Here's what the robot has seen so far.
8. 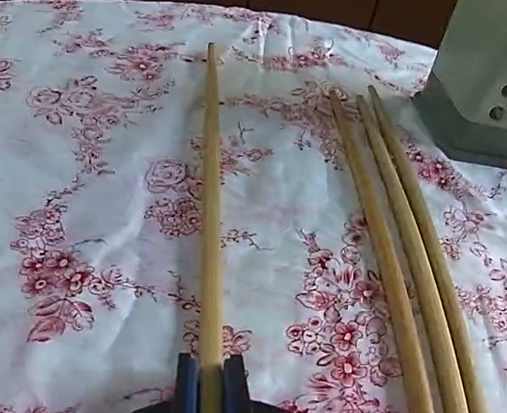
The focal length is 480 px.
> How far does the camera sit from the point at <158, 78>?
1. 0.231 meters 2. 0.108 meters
1.
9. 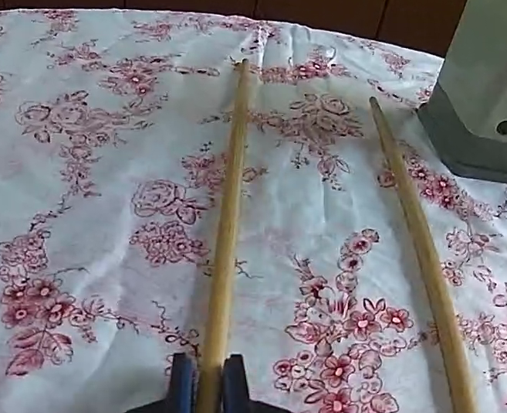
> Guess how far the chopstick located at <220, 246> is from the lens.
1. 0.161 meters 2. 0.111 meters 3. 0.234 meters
1.
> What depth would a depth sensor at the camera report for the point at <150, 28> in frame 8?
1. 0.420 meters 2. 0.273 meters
2.
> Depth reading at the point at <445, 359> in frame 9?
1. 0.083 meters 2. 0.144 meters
2.
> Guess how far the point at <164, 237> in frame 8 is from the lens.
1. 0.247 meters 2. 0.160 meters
2.
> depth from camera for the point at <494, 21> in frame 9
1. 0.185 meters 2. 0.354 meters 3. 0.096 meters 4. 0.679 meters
1.
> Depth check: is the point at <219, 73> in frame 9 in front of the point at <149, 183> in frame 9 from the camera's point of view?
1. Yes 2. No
2.
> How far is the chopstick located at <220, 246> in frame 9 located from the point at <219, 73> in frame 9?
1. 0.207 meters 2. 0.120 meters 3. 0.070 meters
2.
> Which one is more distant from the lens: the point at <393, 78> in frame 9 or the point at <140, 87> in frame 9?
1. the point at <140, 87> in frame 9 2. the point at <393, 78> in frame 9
2.
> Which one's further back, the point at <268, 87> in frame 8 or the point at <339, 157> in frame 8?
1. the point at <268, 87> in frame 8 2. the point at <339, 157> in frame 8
1.
